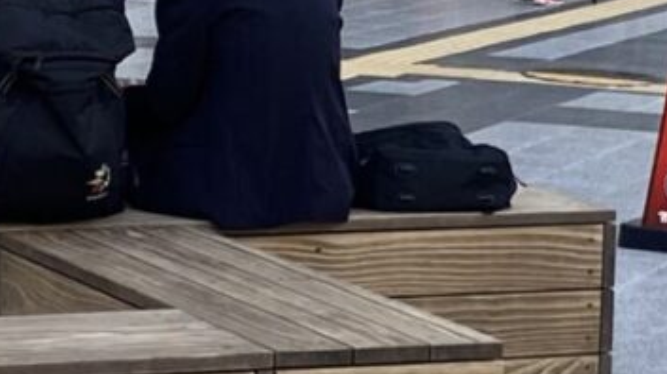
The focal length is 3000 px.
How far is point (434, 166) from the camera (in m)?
7.324
